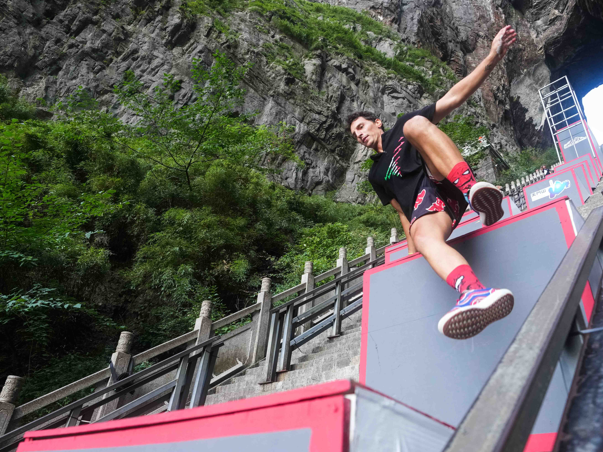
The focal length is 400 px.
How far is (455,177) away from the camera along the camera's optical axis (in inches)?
75.8

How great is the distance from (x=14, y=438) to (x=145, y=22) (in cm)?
2136

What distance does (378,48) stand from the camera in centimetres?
2857

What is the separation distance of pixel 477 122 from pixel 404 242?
23.3 metres

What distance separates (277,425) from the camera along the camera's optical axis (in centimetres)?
68

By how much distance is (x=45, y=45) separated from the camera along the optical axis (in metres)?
18.0

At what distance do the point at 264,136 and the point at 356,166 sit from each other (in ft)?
25.7

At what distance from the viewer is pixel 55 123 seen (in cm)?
1220

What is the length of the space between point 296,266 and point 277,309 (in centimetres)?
454

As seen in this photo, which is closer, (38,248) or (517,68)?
(38,248)

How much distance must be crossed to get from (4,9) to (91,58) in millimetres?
4432

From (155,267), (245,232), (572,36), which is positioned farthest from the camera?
(572,36)

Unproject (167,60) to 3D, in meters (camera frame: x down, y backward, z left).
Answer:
(-7.90, -18.75, 6.44)

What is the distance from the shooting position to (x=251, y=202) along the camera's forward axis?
36.6 ft

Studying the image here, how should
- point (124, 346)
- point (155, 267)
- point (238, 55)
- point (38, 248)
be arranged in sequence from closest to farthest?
point (124, 346) → point (38, 248) → point (155, 267) → point (238, 55)

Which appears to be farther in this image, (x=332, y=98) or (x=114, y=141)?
(x=332, y=98)

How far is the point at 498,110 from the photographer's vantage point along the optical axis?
105 ft

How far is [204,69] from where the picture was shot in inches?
693

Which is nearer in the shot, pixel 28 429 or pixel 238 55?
pixel 28 429

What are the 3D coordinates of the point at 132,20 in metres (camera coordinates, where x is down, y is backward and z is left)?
(-10.50, -19.92, 8.69)

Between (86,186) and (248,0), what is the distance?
68.5 feet

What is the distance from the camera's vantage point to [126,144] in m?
11.1

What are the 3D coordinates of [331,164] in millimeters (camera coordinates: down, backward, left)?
(-2911, -19075, -1371)
